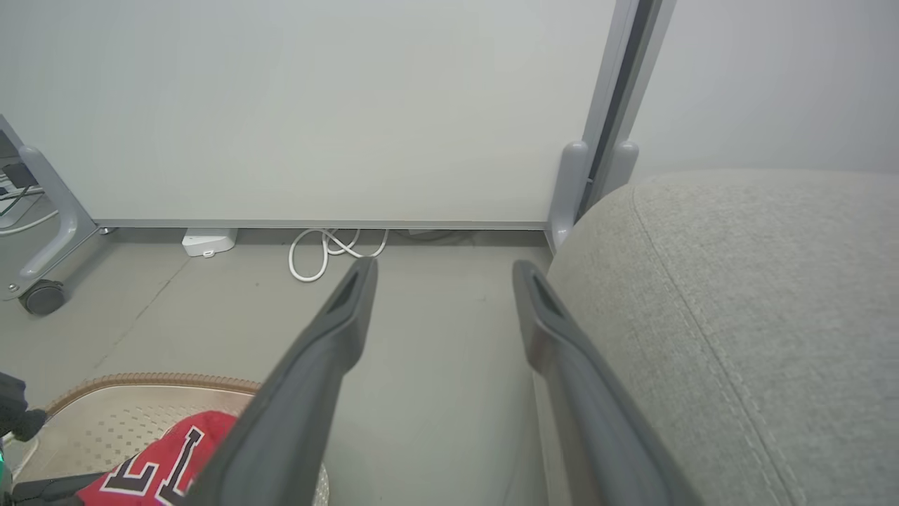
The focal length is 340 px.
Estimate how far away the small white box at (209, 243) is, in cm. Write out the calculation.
Physical span ≈ 9.9 cm
Edges: (182, 243), (234, 243)
Span in the image = 234 - 182 = 52 px
Distance from the camera = focal length · physical span / span in the image = 340 · 9.9 / 52 = 64.7 cm
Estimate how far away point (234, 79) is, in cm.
48.6
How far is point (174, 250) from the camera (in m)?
0.710
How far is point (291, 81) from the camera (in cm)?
48.8
